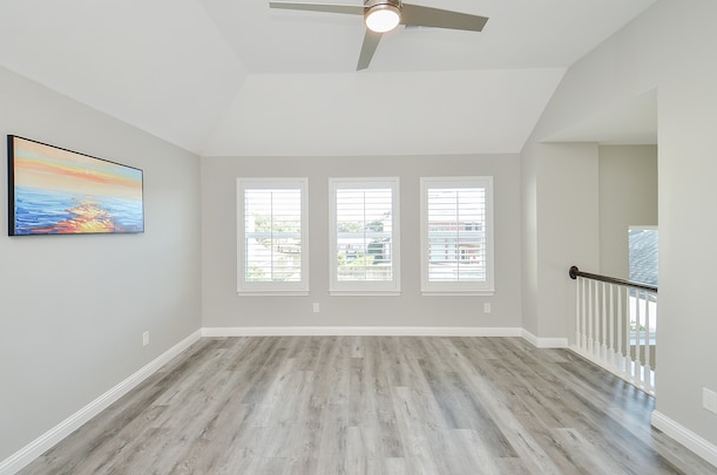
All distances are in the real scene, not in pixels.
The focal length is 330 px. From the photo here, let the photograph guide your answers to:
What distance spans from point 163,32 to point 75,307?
217 centimetres

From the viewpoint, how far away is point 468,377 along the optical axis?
326 cm

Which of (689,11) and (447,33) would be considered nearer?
(689,11)

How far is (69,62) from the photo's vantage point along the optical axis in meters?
2.20

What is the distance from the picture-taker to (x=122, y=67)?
250cm

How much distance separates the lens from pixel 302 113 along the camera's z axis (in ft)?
13.0

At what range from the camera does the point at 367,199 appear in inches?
179

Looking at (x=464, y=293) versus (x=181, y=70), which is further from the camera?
(x=464, y=293)

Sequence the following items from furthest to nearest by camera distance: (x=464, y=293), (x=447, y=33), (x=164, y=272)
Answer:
(x=464, y=293), (x=164, y=272), (x=447, y=33)

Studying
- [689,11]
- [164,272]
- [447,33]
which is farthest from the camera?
[164,272]

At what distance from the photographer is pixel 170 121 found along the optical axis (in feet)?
11.2

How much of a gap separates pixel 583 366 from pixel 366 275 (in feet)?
8.66

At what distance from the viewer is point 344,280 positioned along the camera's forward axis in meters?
4.57

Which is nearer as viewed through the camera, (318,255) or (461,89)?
(461,89)

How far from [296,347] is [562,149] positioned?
4033mm

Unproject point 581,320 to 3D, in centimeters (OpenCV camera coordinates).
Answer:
(267, 100, 395)

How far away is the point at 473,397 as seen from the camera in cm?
287

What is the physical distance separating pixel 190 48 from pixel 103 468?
3.11 meters

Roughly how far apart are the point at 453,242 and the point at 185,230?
11.4ft

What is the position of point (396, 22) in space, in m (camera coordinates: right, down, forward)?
(0.22, -1.25, 1.91)

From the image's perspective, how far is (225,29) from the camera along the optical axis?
2769 millimetres

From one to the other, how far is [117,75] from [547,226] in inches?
178

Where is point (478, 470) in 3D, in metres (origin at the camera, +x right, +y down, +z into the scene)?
(0.72, 1.41, 2.00)
